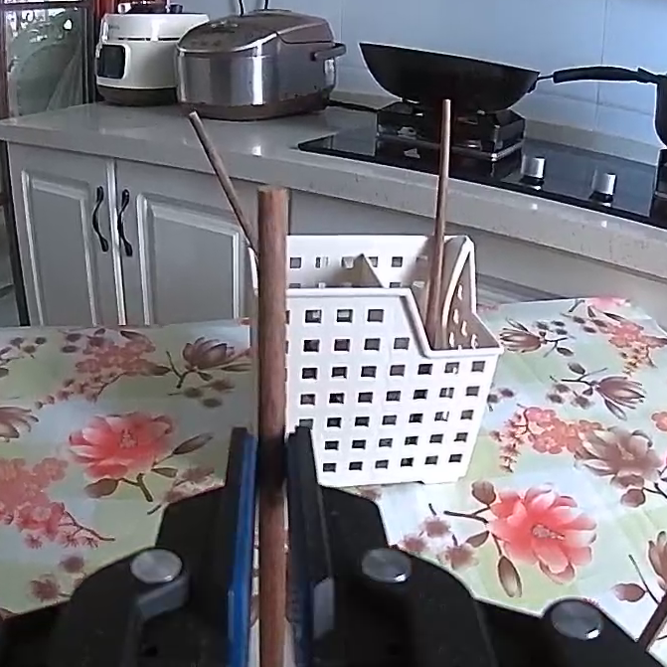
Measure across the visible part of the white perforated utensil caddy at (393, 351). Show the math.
Actual size ≈ 16.1 cm
Endpoints: (393, 237), (393, 482)
Apparent size = 482 - 237 = 245 px
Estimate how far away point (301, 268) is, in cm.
39.5
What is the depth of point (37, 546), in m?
0.331
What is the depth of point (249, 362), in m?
0.536
